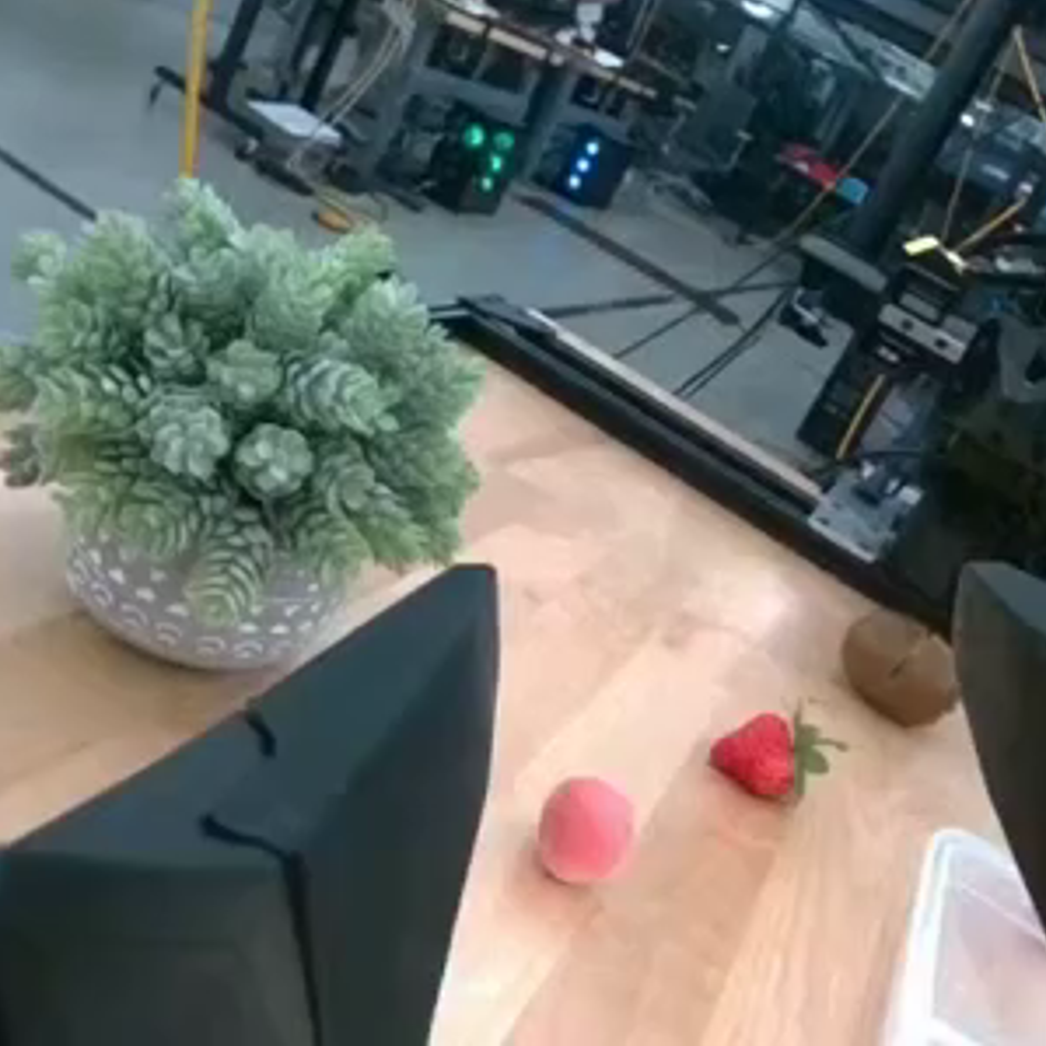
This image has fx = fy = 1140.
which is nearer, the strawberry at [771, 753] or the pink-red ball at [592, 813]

The pink-red ball.

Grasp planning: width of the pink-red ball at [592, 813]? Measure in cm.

2.9 centimetres.

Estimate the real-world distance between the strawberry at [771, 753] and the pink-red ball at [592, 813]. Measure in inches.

4.9 inches.

